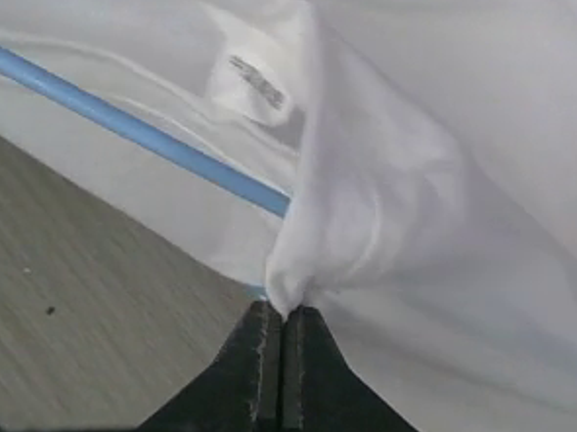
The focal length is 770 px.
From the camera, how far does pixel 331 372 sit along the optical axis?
0.341 ft

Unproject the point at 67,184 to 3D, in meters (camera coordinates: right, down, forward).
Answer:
(-0.108, -0.015, 0.375)

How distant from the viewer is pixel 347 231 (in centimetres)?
15.6

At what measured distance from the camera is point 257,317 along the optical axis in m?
0.13

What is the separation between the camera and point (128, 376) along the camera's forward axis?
35.8cm

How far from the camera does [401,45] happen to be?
330 mm

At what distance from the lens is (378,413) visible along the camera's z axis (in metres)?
0.09

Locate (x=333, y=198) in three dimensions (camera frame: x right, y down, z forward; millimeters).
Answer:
(9, -3, 155)

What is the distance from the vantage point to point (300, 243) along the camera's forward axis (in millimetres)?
145

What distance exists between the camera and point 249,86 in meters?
0.18

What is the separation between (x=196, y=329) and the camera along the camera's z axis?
0.35 meters
